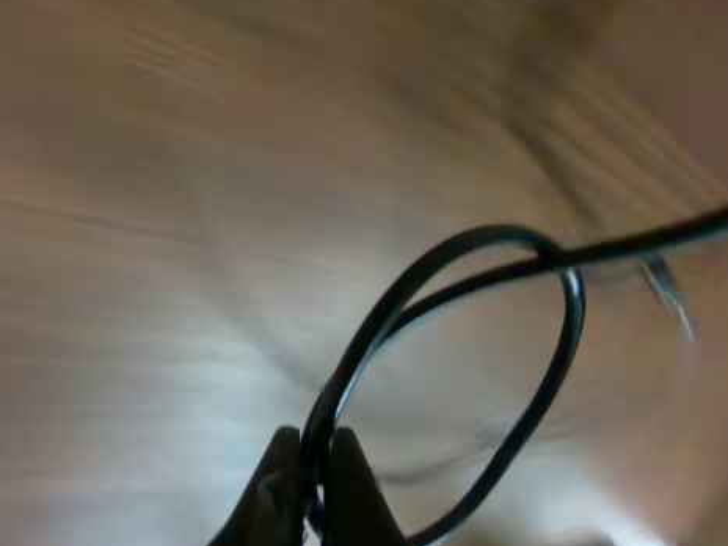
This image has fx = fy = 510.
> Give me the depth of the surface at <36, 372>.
147 mm
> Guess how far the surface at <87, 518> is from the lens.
185 mm
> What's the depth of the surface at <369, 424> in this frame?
237 mm
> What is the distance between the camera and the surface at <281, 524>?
60 mm
